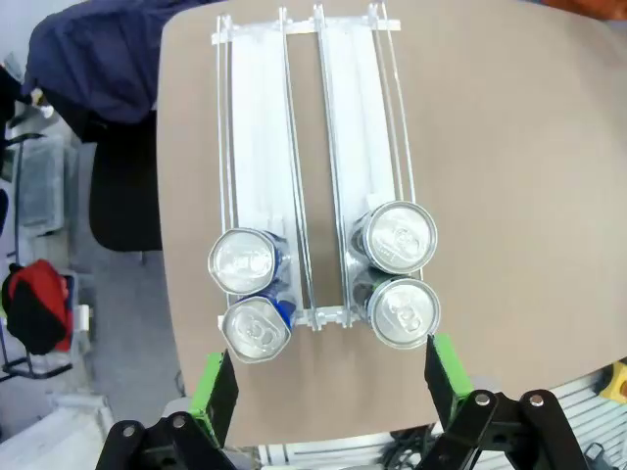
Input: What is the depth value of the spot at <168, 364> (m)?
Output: It's about 1.29 m away.
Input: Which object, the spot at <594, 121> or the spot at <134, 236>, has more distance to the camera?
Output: The spot at <134, 236> lies farther out.
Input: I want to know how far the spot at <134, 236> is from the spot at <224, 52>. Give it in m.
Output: I get 0.68 m.
